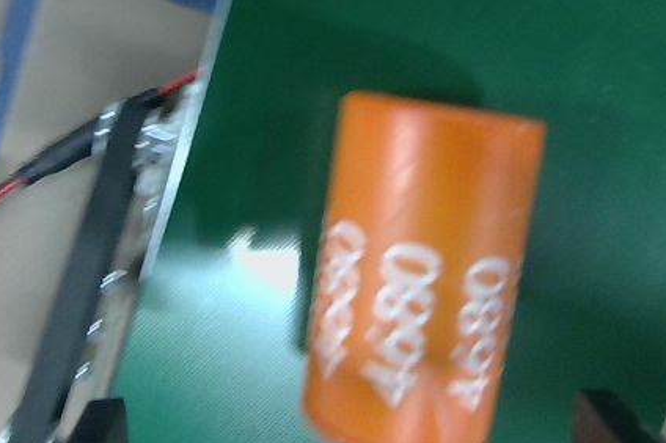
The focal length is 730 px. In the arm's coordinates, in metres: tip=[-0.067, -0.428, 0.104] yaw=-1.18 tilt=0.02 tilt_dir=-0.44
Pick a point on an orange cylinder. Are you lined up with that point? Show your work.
Orange cylinder: pixel (434, 179)
Going straight down, the gripper lands at: (340, 393)
Offset right in the picture ≈ 0.021 m
Offset up in the picture ≈ 0.051 m
Picture right, in the arm's axes = (cos(yaw), sin(yaw)) = (cos(-1.18), sin(-1.18)) = (0.381, -0.925)
Picture up, in the arm's axes = (-sin(yaw), cos(yaw)) = (0.925, 0.381)
Move = offset right × picture right + offset up × picture up = 0.021 × (0.381, -0.925) + 0.051 × (0.925, 0.381) = (0.055, 0.000) m
New position = tip + move = (-0.067, -0.428) + (0.055, 0.000) = (-0.012, -0.428) m
Length of the move = √(0.055² + 0.000²) = 0.055 m
Lined up (within 0.02 m)? 0.055 ≥ 0.02, so no
